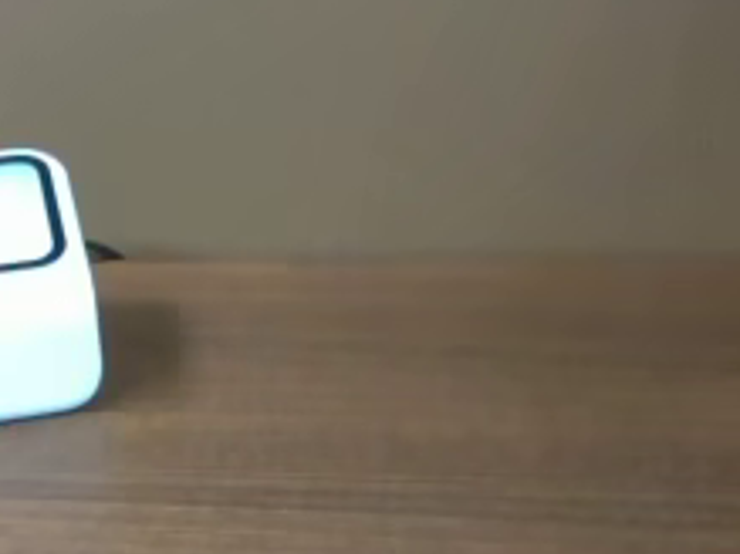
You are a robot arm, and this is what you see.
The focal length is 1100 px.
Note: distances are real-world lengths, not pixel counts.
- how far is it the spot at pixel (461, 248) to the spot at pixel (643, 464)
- approx. 20.7 centimeters
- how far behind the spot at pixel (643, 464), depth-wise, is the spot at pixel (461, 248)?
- approx. 17.6 centimeters
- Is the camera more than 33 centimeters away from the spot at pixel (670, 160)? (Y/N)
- Y
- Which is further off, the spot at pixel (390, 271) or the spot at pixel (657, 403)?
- the spot at pixel (390, 271)
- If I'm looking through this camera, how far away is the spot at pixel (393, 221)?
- approx. 63.0 centimeters
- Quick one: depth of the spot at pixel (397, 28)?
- approx. 58.0 centimeters
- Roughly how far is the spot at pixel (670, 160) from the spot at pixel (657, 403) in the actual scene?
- approx. 17.0 centimeters
